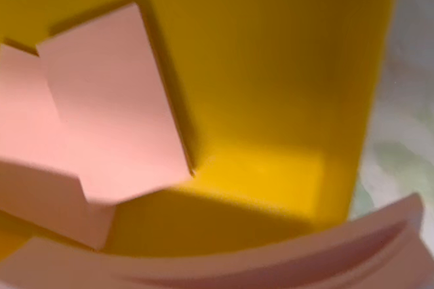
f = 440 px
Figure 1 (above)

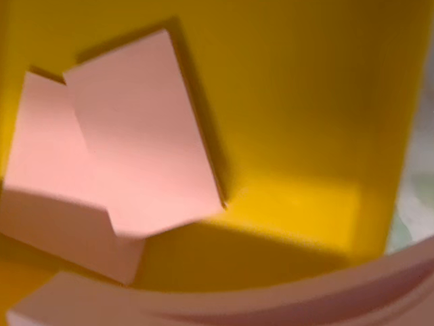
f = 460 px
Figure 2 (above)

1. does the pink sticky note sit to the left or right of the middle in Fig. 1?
left
